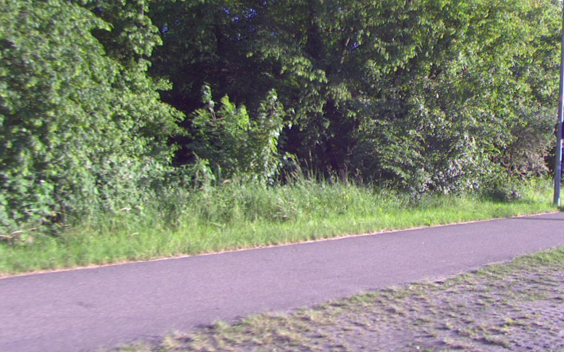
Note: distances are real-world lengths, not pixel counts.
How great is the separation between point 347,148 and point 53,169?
10931 mm

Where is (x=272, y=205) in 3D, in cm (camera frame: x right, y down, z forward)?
(-17, 57, 1050)

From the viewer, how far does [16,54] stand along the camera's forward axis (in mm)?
7667

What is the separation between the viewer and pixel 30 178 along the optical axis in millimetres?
7767

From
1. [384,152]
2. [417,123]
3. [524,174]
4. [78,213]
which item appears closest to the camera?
[78,213]

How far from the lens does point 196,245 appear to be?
799cm

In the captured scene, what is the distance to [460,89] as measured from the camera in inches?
557

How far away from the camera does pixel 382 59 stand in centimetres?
1586

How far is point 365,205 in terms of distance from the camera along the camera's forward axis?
1195cm

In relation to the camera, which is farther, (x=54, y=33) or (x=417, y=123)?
(x=417, y=123)

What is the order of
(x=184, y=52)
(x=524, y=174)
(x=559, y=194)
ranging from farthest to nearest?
(x=524, y=174) → (x=559, y=194) → (x=184, y=52)

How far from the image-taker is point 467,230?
10.6 metres

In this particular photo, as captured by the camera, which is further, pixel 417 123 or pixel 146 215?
pixel 417 123

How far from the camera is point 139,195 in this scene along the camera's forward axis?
9.48 meters

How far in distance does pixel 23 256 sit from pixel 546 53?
20.5m

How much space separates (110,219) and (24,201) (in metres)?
1.36

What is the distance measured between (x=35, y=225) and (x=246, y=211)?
3687mm

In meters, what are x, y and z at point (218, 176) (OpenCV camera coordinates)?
(-1.42, 0.02, 12.02)

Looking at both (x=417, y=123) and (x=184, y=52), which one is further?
(x=184, y=52)

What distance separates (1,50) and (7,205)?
2128mm

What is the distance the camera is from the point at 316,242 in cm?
901

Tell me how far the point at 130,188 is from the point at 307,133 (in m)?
7.96

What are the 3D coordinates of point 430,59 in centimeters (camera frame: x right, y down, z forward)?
(490, -369, 1693)
